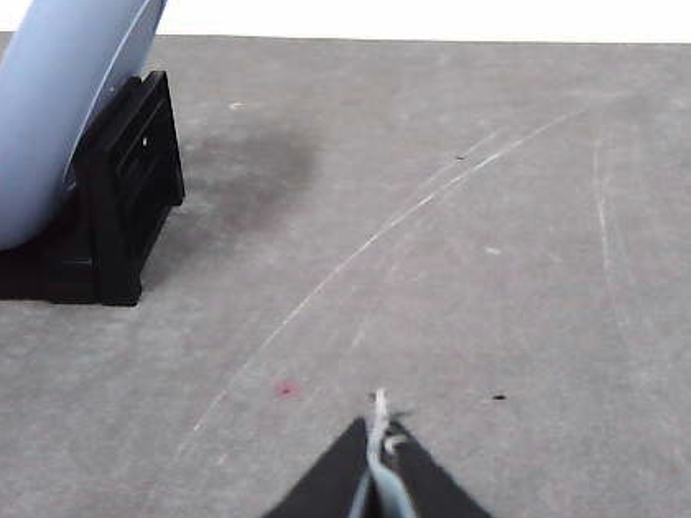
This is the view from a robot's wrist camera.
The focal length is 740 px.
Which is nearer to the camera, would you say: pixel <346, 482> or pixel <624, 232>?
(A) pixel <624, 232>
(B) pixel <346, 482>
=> B
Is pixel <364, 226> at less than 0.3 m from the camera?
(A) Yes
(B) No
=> B
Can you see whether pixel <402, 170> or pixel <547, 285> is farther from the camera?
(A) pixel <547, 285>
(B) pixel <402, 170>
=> B
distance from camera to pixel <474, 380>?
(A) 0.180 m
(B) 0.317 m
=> B
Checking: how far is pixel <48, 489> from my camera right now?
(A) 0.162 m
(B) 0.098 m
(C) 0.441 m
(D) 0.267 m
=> D
